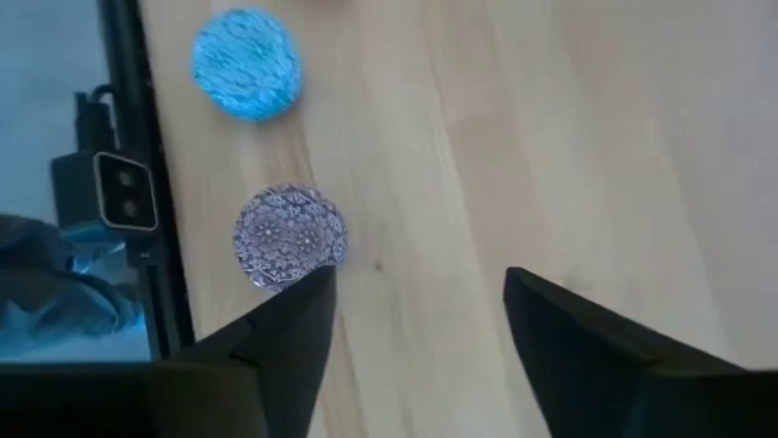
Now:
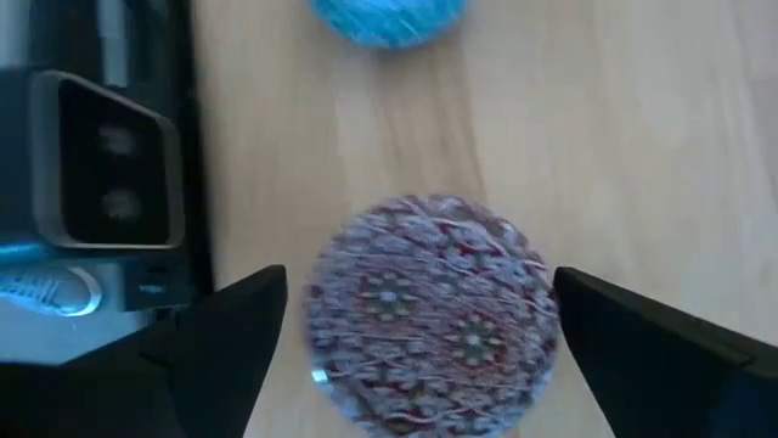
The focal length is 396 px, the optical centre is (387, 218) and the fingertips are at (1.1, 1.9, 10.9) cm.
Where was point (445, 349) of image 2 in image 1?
[296, 248]
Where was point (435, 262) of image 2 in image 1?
[284, 213]
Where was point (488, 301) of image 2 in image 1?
[309, 223]
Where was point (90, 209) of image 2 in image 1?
[117, 211]
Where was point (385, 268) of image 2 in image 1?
[264, 220]
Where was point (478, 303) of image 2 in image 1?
[306, 225]
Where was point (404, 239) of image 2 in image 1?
[269, 206]
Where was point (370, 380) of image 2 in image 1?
[267, 269]
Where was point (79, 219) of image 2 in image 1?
[114, 215]
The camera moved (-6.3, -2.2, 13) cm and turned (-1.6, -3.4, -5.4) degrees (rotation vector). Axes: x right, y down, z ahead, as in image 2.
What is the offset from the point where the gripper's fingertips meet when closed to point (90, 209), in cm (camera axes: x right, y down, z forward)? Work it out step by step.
In image 1: (117, 211)
Lens distortion: small
Corrected for the turn = (117, 211) rotated by (1.6, 3.4, 5.4) degrees = (152, 177)
Parallax in x = 152 - 90 = 62 px
Pixels from centre = 152 - 387 = -235 px
Depth = (focal length × move right - pixels from centre × move ahead) / parallax = (396 × (-6.3) - (-235) × 13) / 62 = (-2494.8 - (-3055)) / 62 = 560.2 / 62 = 9.0 cm
Right of the camera = (x - centre x) × depth / focal length = (90 - 387) × 9.0 / 396 = -6.8 cm
Down from the camera = (y - centre y) × depth / focal length = (209 - 218) × 9.0 / 396 = -0.2 cm
Offset = (right, down, depth) - fingertips = (-6.8, -0.2, 9.0) - (1.1, 1.9, 10.9) = (-7.9, -2.1, -1.9) cm
Is that point where the fingertips would close? no
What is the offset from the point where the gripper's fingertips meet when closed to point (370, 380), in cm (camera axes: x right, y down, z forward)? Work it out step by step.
In image 1: (267, 269)
Lens distortion: small
Corrected for the turn = (267, 269) rotated by (1.6, 3.4, 5.4) degrees = (289, 247)
Parallax in y = 247 - 380 = -133 px
Pixels from centre = 247 - 218 = 29 px
Depth = (focal length × move down - pixels from centre × move ahead) / parallax = (396 × (-2.2) - 29 × 13) / (-133) = (-871.2 - 377) / (-133) = -1248.2 / (-133) = 9.4 cm
Right of the camera = (x - centre x) × depth / focal length = (370 - 387) × 9.4 / 396 = -0.4 cm
Down from the camera = (y - centre y) × depth / focal length = (380 - 218) × 9.4 / 396 = 3.8 cm
Offset = (right, down, depth) - fingertips = (-0.4, 3.8, 9.4) - (1.1, 1.9, 10.9) = (-1.5, 1.9, -1.5) cm
Is that point where the fingertips would close? maybe
